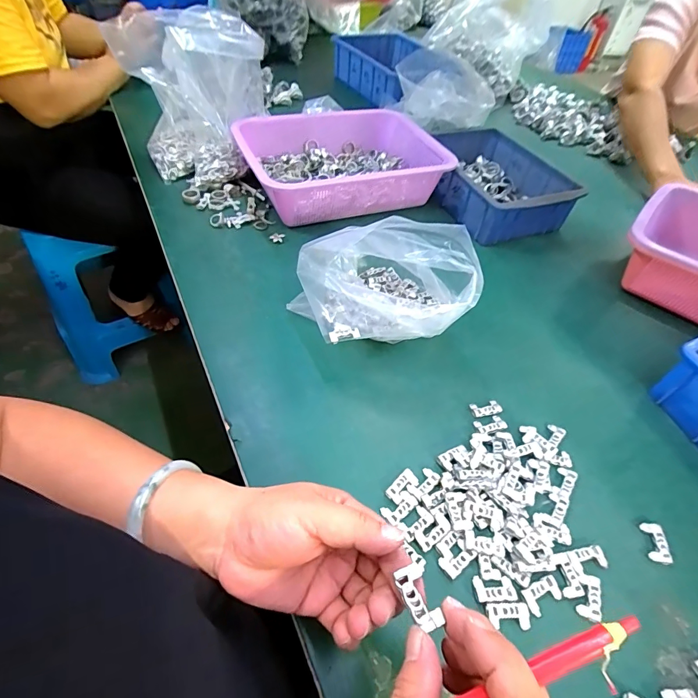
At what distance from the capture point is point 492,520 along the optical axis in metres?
0.32

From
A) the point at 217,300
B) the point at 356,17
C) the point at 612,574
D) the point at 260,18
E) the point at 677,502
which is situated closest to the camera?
the point at 612,574

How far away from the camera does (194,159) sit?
2.021 ft

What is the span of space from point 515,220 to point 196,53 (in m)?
0.49

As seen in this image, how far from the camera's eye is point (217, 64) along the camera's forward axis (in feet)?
1.90

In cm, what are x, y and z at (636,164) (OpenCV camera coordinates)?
(58.5, -37.5, 80.6)

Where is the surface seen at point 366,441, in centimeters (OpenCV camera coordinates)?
(1.6, 8.6, 36.8)

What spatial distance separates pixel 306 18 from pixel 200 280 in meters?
0.96

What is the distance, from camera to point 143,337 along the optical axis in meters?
1.15

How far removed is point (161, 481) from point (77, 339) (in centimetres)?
108.6

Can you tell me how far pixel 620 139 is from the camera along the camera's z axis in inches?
33.31

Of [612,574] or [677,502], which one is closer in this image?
[612,574]

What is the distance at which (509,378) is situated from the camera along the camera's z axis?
0.43m

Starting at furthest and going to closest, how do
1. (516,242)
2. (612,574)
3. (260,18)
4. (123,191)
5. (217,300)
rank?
(260,18)
(123,191)
(516,242)
(217,300)
(612,574)

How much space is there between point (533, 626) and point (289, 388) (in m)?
0.28

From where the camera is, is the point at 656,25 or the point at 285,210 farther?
the point at 656,25

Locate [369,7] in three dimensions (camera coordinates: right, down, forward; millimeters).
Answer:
(64, -1061, 1229)

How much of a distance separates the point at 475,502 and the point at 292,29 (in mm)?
1219

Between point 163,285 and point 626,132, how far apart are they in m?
1.12

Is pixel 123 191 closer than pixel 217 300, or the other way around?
pixel 217 300

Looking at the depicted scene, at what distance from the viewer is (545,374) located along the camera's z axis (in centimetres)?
44.2

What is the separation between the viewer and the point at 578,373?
1.468ft

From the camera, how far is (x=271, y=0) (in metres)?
1.01
